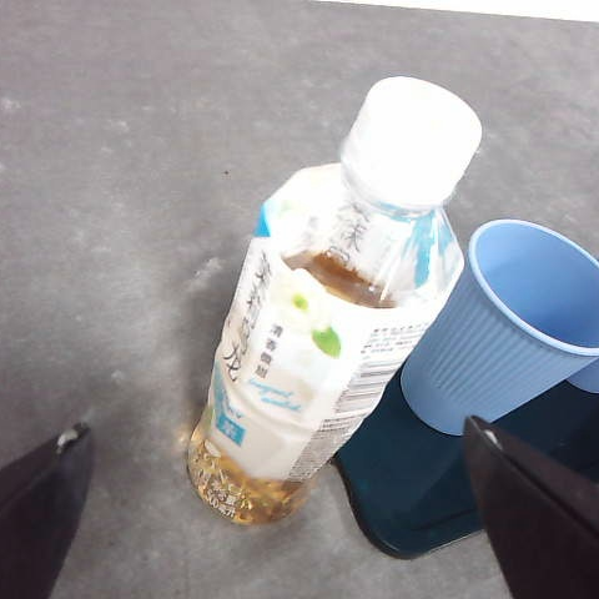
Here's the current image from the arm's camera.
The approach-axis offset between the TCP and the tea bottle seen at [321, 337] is 4 centimetres.
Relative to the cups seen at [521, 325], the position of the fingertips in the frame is lower.
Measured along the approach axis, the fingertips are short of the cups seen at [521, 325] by 12 centimetres.
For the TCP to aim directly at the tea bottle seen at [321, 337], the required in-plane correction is 1 centimetre to the right and 0 centimetres up.
